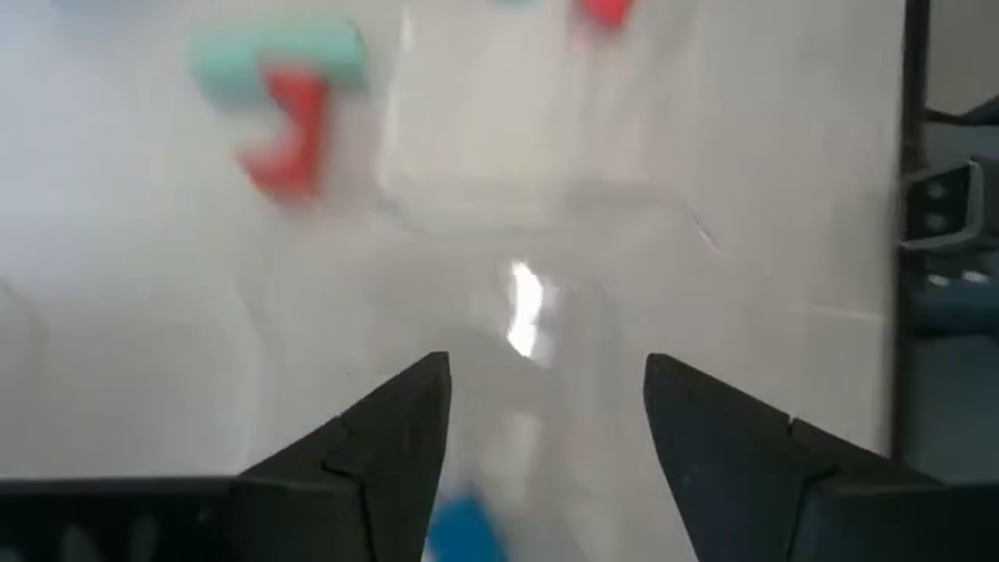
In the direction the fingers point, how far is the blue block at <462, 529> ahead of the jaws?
Around 0.094 meters.
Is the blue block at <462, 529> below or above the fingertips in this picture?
Below.
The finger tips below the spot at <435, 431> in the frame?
No.
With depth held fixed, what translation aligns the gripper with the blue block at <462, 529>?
0.031 meters left and 0.141 meters down.
